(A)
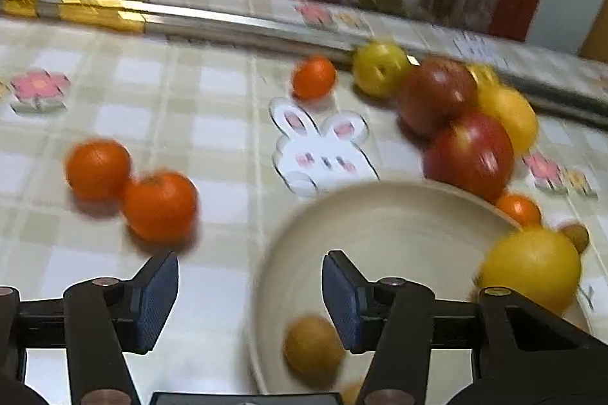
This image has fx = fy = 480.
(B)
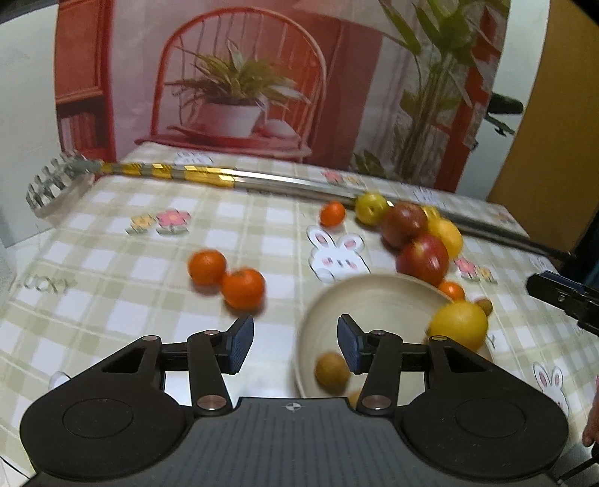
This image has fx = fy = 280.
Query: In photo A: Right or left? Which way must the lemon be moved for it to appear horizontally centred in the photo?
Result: left
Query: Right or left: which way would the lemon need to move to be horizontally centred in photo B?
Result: left
